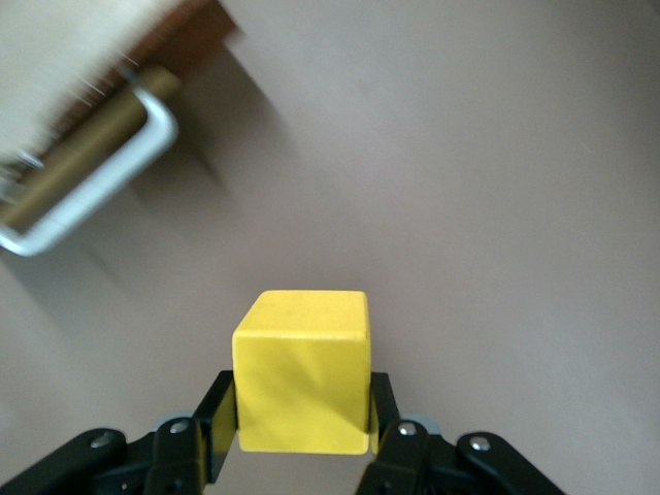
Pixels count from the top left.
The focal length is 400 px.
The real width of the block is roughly 4.8 cm.
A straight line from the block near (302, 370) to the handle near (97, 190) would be 24.4 cm long.
